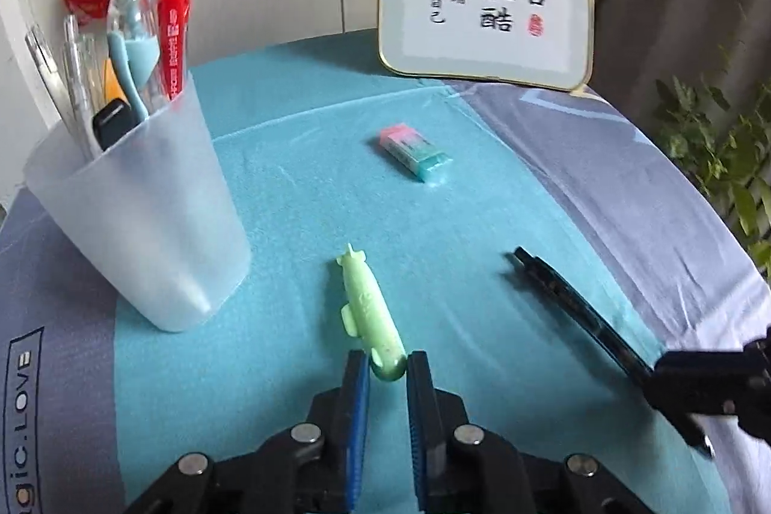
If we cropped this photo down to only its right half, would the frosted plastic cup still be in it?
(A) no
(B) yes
A

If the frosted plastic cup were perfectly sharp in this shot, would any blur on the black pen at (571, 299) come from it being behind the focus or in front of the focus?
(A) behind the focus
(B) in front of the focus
A

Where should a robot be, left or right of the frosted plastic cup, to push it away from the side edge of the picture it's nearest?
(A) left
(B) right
A

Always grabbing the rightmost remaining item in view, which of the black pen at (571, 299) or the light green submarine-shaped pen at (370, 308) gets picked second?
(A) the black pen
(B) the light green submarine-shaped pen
B

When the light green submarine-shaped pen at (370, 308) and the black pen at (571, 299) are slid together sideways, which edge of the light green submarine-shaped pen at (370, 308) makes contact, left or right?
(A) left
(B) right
B

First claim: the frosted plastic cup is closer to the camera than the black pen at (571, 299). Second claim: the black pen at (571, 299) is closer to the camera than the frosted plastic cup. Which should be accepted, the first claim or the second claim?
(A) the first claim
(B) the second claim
A

